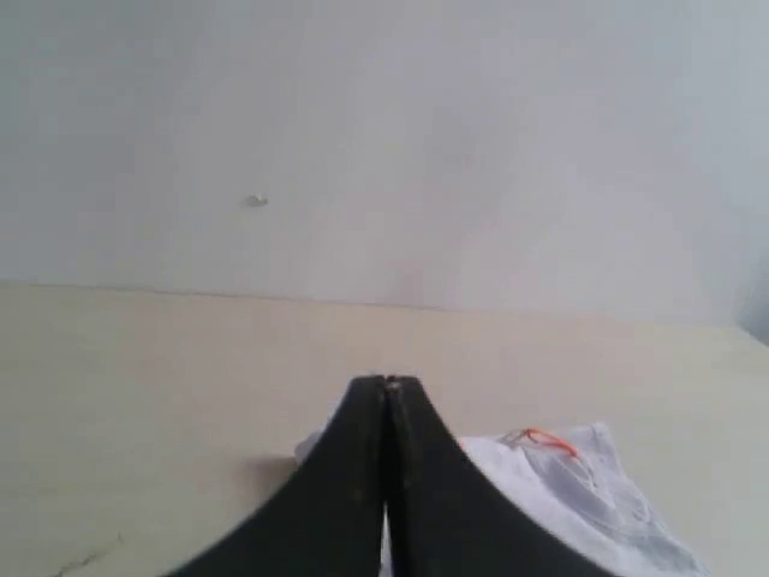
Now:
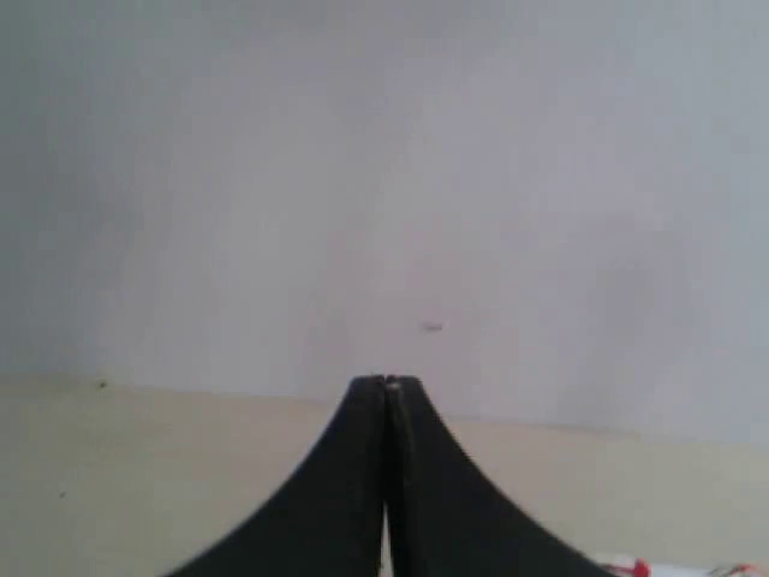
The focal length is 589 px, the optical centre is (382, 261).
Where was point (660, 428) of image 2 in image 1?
[473, 305]
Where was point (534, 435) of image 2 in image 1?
[358, 317]
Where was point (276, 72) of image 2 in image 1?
out of view
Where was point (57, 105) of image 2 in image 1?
out of view
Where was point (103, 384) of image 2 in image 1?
out of view
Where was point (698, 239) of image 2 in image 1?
[522, 126]
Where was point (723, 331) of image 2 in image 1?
[535, 215]
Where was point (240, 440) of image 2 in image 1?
[23, 336]
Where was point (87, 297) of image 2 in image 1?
out of view
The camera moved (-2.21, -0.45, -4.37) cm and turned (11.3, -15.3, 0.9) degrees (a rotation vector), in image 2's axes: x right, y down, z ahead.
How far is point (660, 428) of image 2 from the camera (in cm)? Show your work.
Match in image 1: (473, 305)
Lens distortion: small
With the camera's turn undone = (473, 305) rotated by (-11.3, 15.3, -0.9) degrees = (654, 432)
Parallax in x = 654 - 660 = -6 px, too small to triangulate
Estimated depth ~ 78.8 cm
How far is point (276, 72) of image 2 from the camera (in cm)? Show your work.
Match in image 1: out of view, so can't triangulate
Estimated depth ~ 60.2 cm
